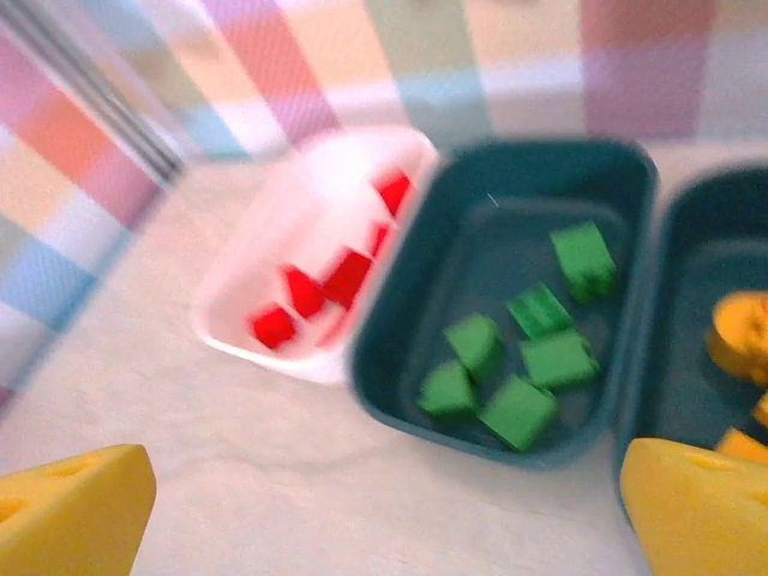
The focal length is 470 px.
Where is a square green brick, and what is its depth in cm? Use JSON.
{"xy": [558, 360], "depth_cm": 30.8}
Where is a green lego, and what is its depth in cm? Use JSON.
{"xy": [521, 411], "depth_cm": 30.0}
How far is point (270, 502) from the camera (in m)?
0.351
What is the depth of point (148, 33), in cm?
53.2
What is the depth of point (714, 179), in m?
0.287
